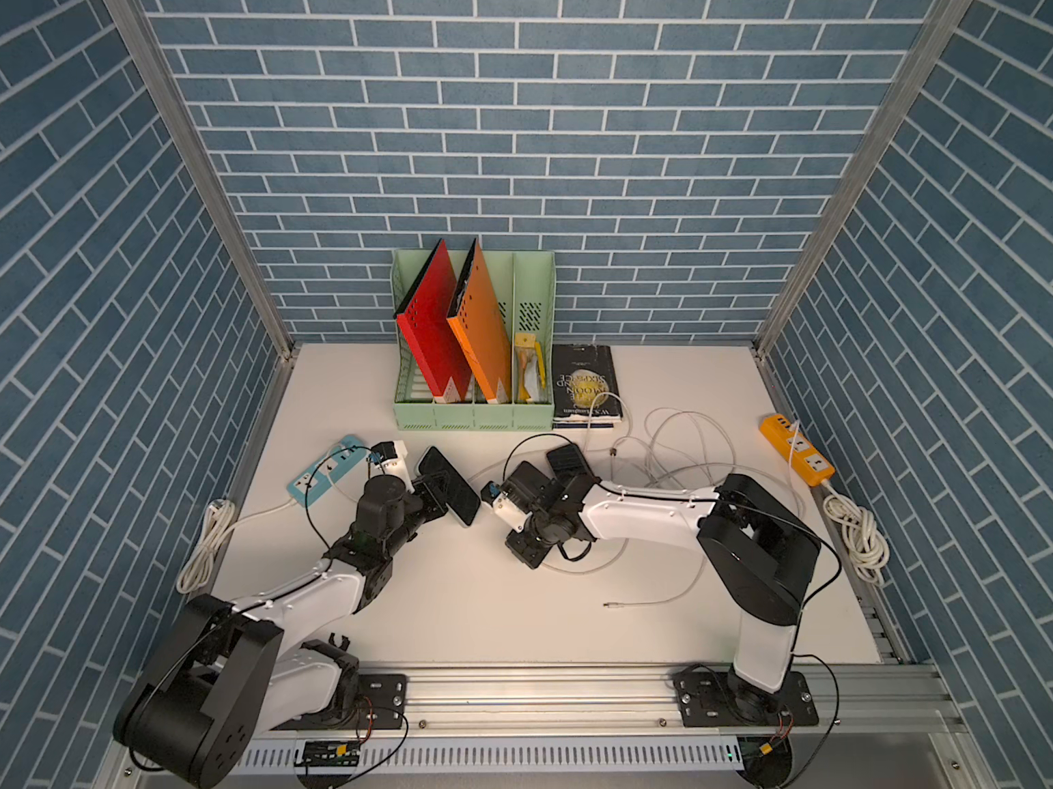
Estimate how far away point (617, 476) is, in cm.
100.0
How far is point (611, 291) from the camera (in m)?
1.152
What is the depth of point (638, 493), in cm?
60.9
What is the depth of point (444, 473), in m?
0.870
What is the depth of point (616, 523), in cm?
61.2
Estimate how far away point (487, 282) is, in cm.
108.2
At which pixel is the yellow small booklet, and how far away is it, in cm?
(531, 362), 114.1 cm
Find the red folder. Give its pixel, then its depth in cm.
(422, 314), 88.5 cm
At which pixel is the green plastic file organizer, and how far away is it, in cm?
(522, 284), 109.0 cm
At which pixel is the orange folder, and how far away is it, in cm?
(474, 318), 96.1 cm
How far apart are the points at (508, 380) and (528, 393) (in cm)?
7.3
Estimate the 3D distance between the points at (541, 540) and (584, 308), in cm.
61.0
